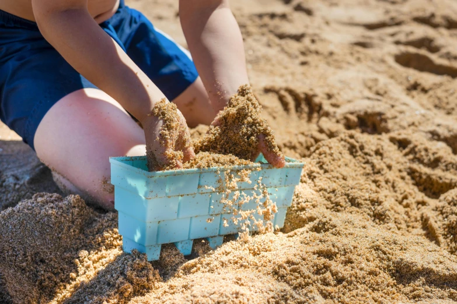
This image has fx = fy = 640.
the blue plastic crate seen at column 190, row 201 distance to camera: 76.4 centimetres
